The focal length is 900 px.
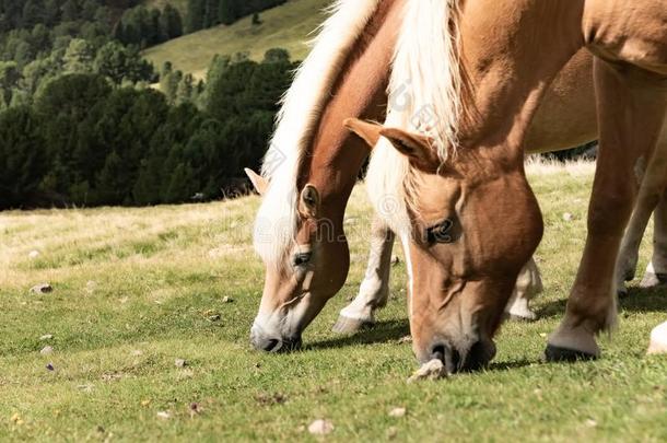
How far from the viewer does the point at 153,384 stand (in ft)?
20.2

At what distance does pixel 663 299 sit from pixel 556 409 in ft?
17.4

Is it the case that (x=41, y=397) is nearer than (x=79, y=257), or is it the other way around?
(x=41, y=397)

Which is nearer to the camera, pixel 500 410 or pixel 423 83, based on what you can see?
pixel 500 410

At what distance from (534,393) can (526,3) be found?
205cm

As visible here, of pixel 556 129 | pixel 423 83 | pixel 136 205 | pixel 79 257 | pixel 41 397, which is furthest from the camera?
pixel 136 205

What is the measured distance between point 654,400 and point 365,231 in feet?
38.4

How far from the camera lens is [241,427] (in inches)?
157

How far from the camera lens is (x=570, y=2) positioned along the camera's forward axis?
15.5 feet

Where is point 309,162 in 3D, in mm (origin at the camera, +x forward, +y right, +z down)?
(7312, -192, -482)

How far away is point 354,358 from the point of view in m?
6.72

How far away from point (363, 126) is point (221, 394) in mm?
1837

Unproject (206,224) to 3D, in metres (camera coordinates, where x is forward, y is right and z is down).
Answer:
(16.78, -2.39, 0.06)

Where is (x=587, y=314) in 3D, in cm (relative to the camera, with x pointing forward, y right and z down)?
(518, 147, 54)

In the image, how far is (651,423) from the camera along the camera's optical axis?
3.10 metres

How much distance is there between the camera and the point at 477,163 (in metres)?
4.70

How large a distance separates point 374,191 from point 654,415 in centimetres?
203

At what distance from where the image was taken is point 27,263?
15.2 metres

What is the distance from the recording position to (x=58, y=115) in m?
64.8

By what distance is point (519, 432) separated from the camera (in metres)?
3.18

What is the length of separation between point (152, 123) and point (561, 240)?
5239cm

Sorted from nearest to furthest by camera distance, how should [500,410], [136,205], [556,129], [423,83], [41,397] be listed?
[500,410]
[423,83]
[41,397]
[556,129]
[136,205]

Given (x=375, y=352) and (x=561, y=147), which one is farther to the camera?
(x=561, y=147)
